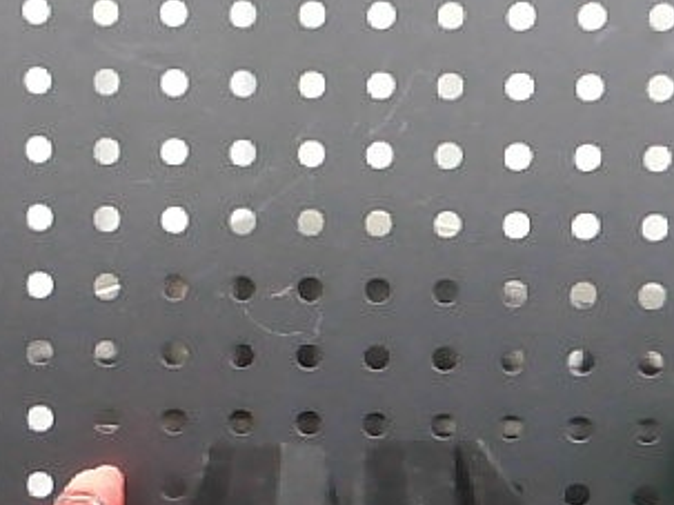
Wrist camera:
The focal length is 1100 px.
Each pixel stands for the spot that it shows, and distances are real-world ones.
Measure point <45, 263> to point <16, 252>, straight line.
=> I get 7 mm.
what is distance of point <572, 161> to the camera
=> Its depth is about 259 mm.
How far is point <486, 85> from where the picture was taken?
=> Close to 258 mm.
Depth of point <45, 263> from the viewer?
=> Roughly 264 mm.
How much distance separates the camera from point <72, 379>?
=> Its depth is about 266 mm.
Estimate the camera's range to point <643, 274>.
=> Approximately 261 mm.
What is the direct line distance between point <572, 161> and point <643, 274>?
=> Straight line: 32 mm.
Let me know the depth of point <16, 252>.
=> The depth is 264 mm.
